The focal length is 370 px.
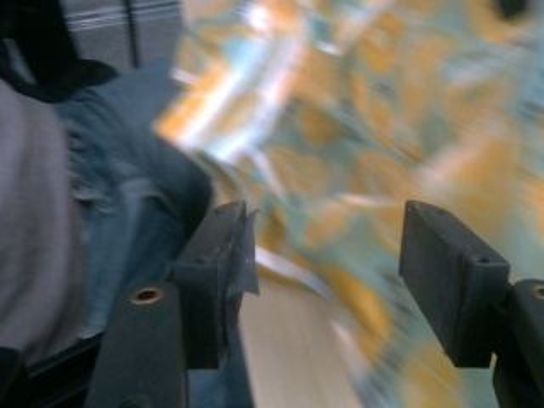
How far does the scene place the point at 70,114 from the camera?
38.2 centimetres

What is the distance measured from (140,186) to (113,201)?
2.4 cm

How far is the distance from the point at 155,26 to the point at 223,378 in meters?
1.341

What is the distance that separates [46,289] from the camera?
9.19 inches

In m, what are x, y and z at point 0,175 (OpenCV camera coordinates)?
(-0.164, -0.017, 0.232)

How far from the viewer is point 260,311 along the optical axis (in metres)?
0.251

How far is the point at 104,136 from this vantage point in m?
0.358

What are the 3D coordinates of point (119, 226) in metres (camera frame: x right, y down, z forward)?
(-0.119, 0.018, 0.296)

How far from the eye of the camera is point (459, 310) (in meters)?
0.068

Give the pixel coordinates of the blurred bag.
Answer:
(458,109)

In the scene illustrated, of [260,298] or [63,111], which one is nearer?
[260,298]

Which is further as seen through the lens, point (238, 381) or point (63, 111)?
point (63, 111)

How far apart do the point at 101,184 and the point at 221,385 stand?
18.7 centimetres

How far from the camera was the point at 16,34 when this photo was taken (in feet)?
1.467

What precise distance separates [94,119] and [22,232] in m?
0.178

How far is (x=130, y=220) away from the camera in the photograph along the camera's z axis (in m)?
0.299

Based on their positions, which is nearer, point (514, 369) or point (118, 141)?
point (514, 369)

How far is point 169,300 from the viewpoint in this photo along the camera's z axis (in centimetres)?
6.8
